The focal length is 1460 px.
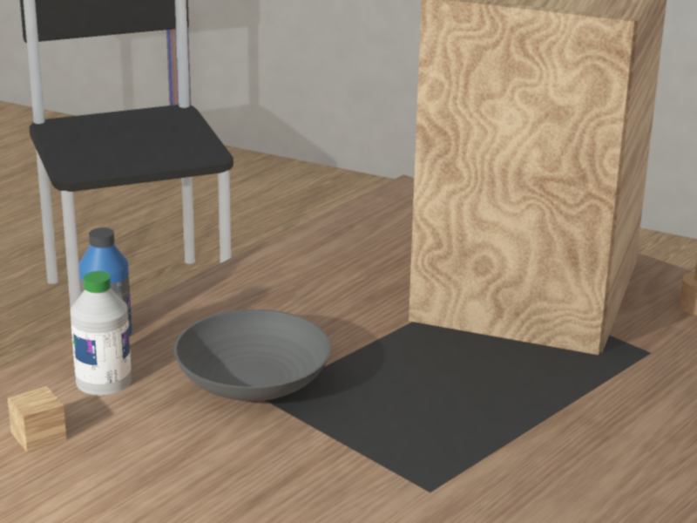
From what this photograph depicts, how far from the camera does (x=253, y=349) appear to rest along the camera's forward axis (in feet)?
5.826

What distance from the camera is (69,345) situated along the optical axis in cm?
179.4

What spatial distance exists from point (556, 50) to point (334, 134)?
9.841 ft

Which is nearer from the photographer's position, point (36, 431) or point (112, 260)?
point (36, 431)

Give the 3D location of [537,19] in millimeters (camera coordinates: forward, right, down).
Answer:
(1639, 211, -271)

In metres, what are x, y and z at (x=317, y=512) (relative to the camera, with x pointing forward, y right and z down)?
(1.500, -0.032, 0.257)

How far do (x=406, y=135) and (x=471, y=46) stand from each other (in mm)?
2846

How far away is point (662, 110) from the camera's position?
162.71 inches

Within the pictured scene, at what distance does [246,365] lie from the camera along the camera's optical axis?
1.749 m

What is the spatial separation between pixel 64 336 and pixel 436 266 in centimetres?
205.0

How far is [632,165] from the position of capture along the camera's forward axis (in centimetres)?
178.8

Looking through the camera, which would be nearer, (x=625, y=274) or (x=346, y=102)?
(x=625, y=274)

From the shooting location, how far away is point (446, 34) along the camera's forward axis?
1.682 metres

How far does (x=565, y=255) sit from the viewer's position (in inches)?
68.95

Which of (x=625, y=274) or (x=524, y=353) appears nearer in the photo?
(x=524, y=353)

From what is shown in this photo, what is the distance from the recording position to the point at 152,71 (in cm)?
483.0

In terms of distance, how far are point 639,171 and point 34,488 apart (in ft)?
2.817
